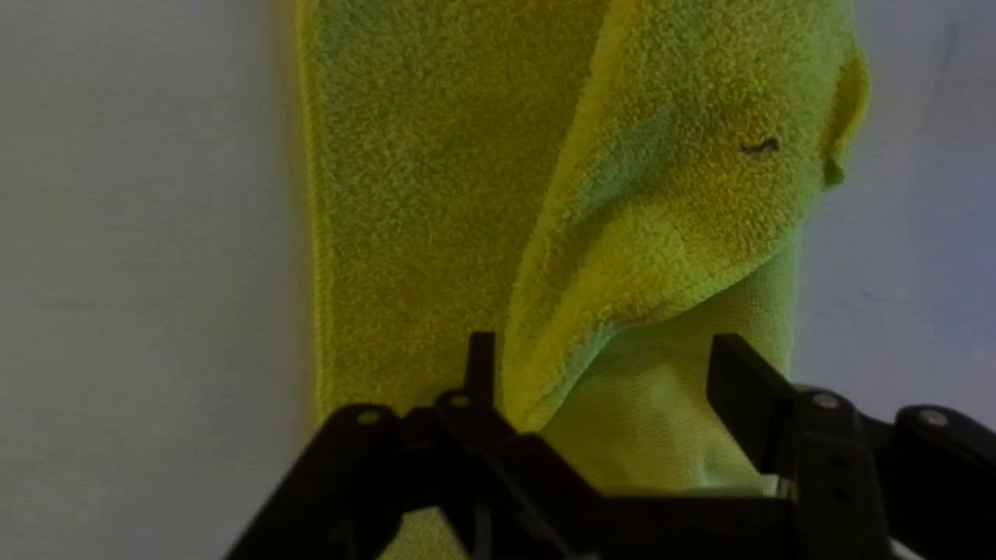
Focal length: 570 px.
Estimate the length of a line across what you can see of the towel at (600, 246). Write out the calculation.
Real span ≈ 16.6 cm
Edge pixels: (313, 246), (797, 246)
Span in the image = 797 - 313 = 484 px
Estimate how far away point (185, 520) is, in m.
0.235
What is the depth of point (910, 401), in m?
0.247
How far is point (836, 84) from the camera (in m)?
0.181
